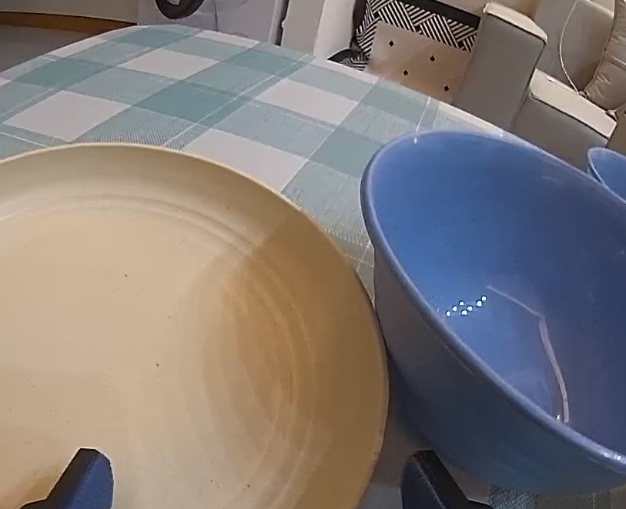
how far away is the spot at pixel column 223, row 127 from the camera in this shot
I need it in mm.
324 mm
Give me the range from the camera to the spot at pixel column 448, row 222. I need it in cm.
20.0 cm
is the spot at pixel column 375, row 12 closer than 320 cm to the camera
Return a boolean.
true
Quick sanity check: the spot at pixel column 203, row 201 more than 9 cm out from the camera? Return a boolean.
true
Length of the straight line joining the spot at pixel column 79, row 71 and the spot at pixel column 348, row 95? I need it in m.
0.252 m
